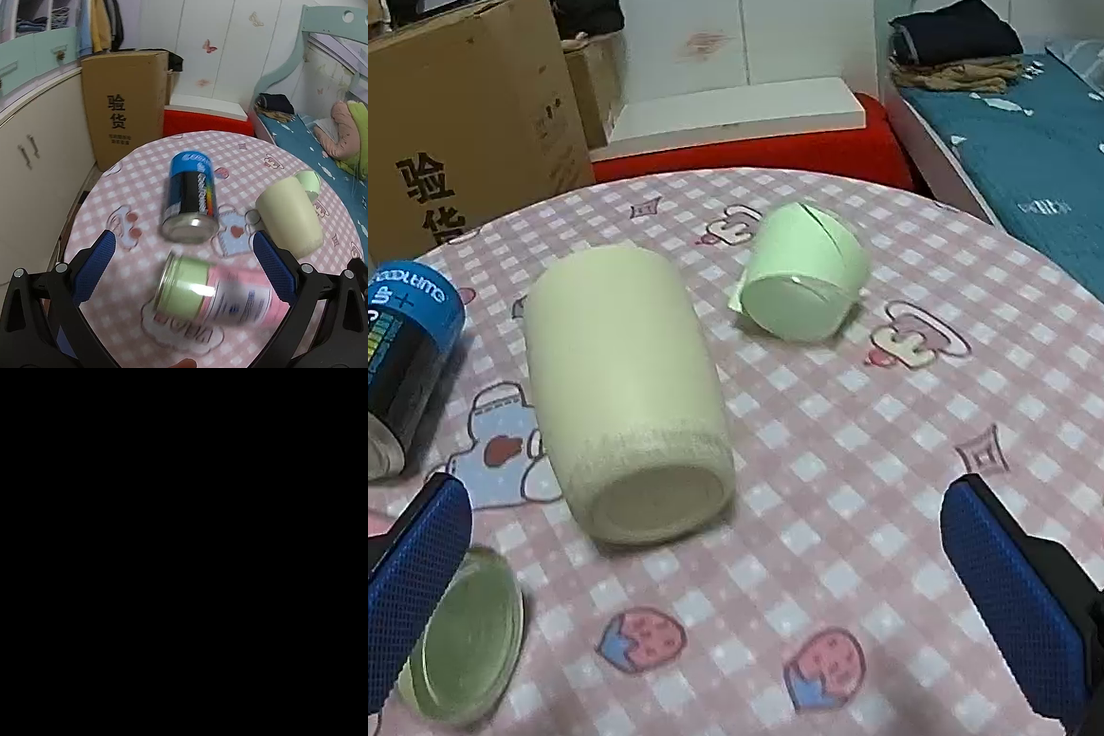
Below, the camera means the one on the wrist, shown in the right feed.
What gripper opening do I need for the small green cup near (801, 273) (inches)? 2.2 in.
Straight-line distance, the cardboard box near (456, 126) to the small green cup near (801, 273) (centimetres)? 87.9 cm.
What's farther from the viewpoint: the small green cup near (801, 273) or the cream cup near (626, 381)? The small green cup.
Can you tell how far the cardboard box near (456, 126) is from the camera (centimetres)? 93.2 cm.
